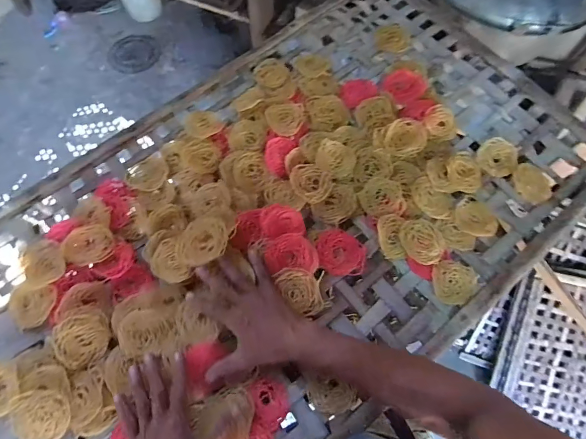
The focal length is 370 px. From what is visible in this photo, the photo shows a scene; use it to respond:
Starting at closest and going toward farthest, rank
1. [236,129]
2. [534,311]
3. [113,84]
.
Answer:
1. [236,129]
2. [534,311]
3. [113,84]

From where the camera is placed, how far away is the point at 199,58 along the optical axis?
1767mm

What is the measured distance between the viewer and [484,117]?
0.651 m

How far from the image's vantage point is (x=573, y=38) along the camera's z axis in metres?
1.323

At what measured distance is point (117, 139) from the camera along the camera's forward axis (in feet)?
2.048

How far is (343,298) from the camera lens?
55.6cm

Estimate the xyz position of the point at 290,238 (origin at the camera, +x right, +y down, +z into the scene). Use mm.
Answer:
(-5, 29, 558)

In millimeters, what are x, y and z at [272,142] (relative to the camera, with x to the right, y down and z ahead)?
(-35, -129, 614)

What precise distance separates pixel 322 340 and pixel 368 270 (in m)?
0.155

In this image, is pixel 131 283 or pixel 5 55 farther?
pixel 5 55

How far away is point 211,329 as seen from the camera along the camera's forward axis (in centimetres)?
50.6

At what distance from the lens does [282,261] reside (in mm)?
549

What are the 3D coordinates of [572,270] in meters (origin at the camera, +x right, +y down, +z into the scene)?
(0.792, 0.146, 1.066)

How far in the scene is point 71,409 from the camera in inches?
18.05

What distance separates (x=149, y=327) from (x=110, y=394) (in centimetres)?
9.3

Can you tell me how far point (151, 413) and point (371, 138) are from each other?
517mm

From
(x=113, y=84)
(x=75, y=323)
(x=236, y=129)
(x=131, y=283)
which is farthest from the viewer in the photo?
(x=113, y=84)

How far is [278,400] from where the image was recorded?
0.487m

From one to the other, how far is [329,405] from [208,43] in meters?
1.802

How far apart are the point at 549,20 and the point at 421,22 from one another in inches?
15.28

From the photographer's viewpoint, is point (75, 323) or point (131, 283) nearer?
point (75, 323)

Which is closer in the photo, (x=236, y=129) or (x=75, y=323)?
(x=75, y=323)

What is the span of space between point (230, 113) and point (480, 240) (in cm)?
46.6
